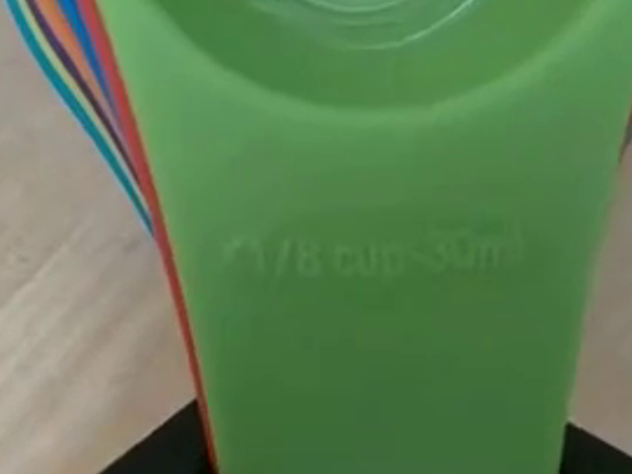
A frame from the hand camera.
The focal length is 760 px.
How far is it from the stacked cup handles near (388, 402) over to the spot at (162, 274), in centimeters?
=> approx. 8.1 centimeters
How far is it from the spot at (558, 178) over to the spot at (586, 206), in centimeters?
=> approx. 0.4 centimeters
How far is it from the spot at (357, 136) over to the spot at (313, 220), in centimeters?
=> approx. 0.8 centimeters
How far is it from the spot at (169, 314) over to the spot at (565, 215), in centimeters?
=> approx. 9.3 centimeters
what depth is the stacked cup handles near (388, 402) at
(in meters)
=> approx. 0.069 meters
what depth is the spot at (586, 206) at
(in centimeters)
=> approx. 6.4 centimeters
